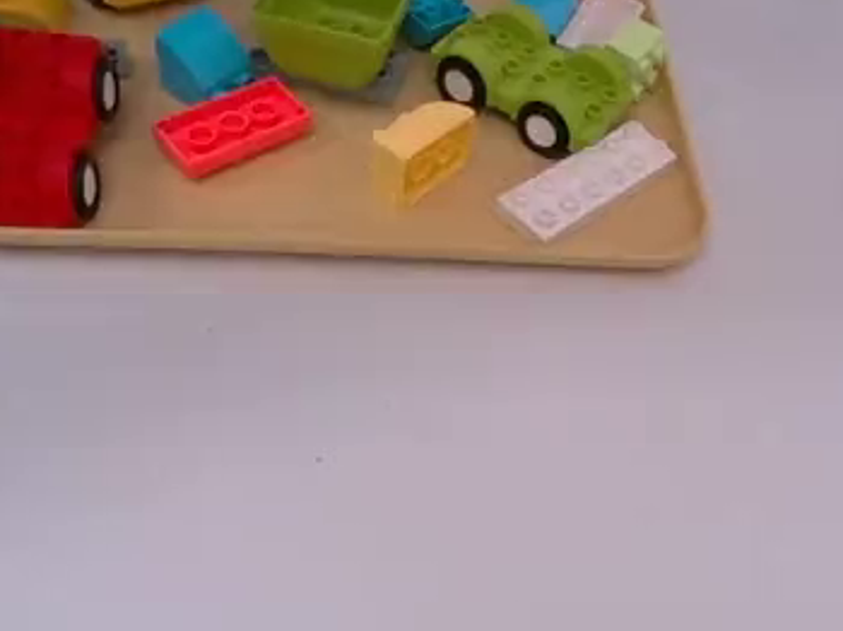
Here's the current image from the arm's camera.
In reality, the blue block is 3.8 cm wide.
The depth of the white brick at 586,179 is 45.0 cm.
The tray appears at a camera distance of 42.0 cm.
